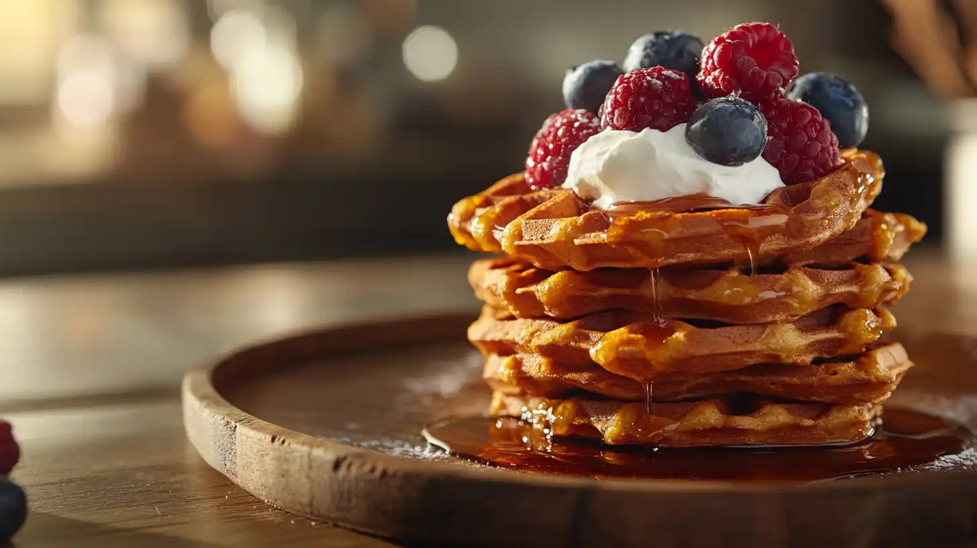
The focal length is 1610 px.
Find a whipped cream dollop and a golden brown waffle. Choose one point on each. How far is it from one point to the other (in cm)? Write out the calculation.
Whipped cream dollop: at (660, 170), depth ~ 34.8 cm
Golden brown waffle: at (683, 289), depth ~ 34.8 cm
Difference across the image ~ 2.6 cm
Depth difference = 34.8 - 34.8 = 0.0 cm
Total distance = sqrt(difference across the image**2 + depth difference**2) = sqrt(2.6**2 + 0.0**2) = 2.6 cm
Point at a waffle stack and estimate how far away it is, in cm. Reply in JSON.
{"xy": [691, 310], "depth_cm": 35.0}
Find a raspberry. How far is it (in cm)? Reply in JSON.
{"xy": [649, 100], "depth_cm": 35.5}
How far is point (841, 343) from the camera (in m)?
0.358
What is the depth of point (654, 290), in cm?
34.6
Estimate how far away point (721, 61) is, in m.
0.357
